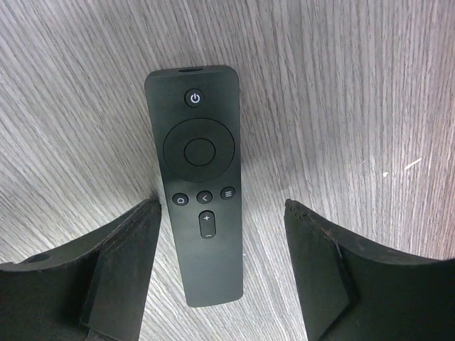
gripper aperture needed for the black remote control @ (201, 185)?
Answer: 3.7 cm.
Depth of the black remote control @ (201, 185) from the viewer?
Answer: 13.4 cm.
